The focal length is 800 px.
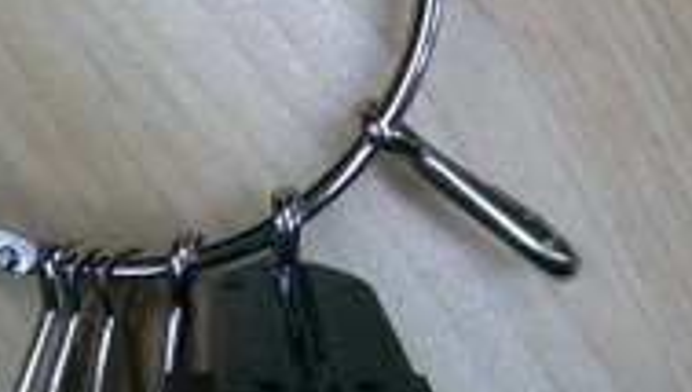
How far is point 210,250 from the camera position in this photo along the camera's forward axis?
0.113 metres

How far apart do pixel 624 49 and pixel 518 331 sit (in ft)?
0.142

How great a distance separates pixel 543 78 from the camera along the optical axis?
0.404ft

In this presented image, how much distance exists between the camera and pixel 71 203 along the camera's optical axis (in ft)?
0.369

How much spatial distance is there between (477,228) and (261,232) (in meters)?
0.032

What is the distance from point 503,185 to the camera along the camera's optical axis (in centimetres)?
12.3

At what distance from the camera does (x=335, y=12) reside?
118 millimetres

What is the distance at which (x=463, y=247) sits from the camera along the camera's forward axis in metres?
0.122

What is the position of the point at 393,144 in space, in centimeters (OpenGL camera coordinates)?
(0.6, 0.7, -11.8)

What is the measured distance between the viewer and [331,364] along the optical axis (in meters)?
0.082

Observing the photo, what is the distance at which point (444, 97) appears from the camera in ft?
0.397

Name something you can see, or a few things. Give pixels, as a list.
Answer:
- key ring (126,60)

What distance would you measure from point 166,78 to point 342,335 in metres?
0.050

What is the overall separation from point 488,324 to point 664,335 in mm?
26

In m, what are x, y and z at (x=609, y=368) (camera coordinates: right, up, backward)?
(0.039, -0.026, -0.125)
